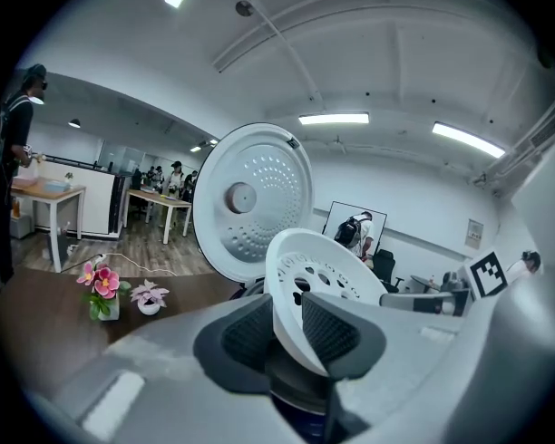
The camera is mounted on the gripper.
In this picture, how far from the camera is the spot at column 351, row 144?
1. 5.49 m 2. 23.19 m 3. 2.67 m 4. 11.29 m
3. 2.67 m
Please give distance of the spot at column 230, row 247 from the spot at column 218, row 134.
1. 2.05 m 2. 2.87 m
2. 2.87 m
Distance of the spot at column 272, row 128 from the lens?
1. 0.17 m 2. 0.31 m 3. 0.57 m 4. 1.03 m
1. 0.17 m
